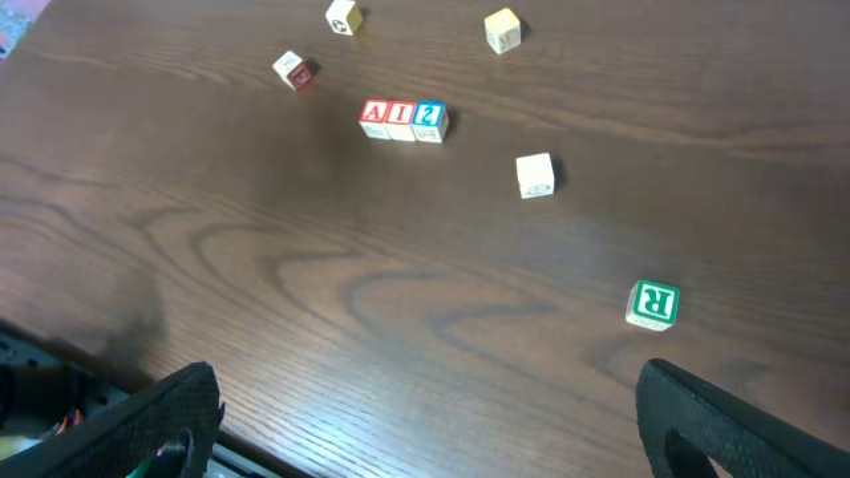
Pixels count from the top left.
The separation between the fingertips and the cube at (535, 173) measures 330 mm.
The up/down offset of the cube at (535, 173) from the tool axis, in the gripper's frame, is 39 mm down.
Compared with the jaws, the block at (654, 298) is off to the right.
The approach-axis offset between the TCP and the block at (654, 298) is 212 mm.
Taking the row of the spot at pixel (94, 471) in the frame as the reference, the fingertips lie above it.
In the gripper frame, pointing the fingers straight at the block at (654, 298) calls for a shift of 179 mm right and 110 mm down.
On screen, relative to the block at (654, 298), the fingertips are lower.
